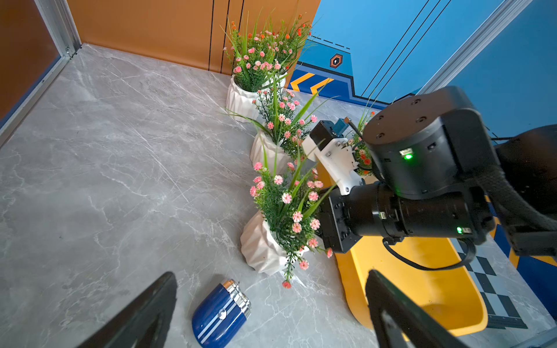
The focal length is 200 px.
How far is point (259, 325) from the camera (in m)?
0.277
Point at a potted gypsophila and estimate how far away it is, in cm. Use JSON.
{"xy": [277, 237], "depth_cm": 25.5}
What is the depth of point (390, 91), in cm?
81.5
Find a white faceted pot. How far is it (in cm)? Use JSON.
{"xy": [264, 254], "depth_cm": 27.3}
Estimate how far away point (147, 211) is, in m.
0.314
